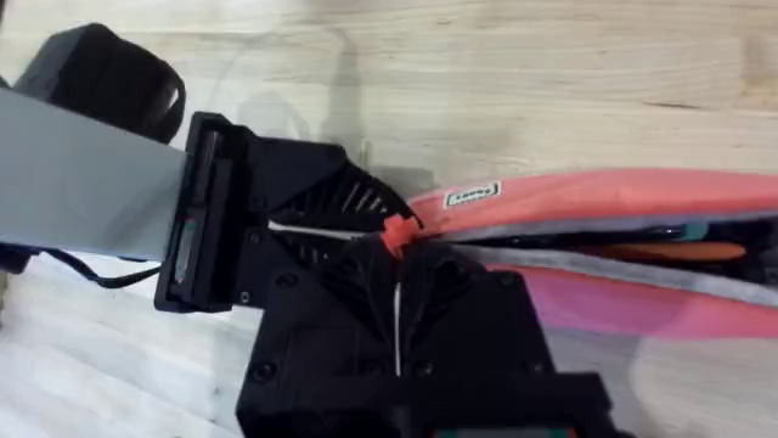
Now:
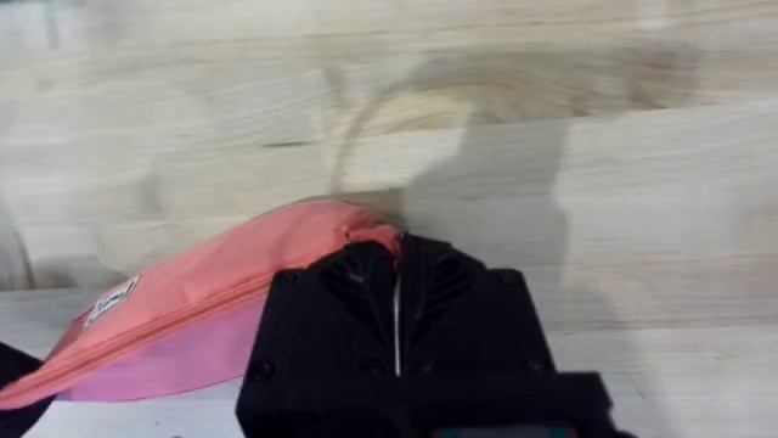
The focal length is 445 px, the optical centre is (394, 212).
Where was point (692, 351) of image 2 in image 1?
out of view
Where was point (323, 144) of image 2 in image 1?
[720, 111]
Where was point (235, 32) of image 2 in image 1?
out of view
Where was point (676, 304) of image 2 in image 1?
out of view
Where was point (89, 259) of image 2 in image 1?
[425, 179]
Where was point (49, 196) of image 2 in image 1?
[410, 116]
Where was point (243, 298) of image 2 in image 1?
[699, 202]
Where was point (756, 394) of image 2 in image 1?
out of view
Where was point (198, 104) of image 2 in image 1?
[587, 55]
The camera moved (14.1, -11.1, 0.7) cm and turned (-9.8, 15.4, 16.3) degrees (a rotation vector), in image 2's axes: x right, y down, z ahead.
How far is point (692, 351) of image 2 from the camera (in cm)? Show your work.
In image 1: out of view, so can't triangulate
Depth: about 28.4 cm
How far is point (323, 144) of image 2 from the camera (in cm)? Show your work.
In image 1: (720, 111)
Lens distortion: small
With the camera's turn undone = (720, 111) rotated by (9.8, -15.4, -16.3) degrees = (532, -20)
Parallax in x = 532 - 323 = 209 px
Pixels from centre = 532 - 394 = 138 px
Depth = (focal length * move right - pixels from centre * move ahead) / parallax = (445 * 14.1 - 138 * 0.7) / 209 = (6274.5 - 96.6) / 209 = 6177.9 / 209 = 29.6 cm
